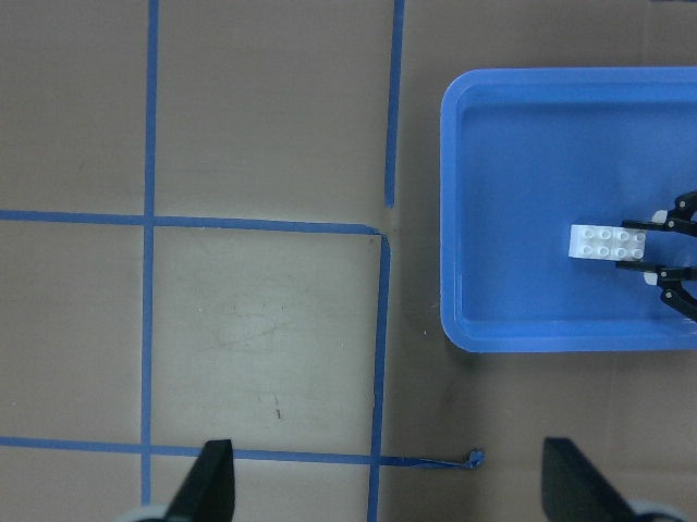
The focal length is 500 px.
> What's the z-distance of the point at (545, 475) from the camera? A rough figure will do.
Around 14 cm.
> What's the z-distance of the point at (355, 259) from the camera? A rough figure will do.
Around 51 cm.
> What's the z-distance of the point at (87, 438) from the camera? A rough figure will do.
Around 53 cm.
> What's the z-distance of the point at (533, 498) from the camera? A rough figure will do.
Around 53 cm.
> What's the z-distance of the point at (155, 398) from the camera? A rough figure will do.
Around 53 cm.
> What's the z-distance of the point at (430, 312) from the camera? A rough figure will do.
Around 51 cm.
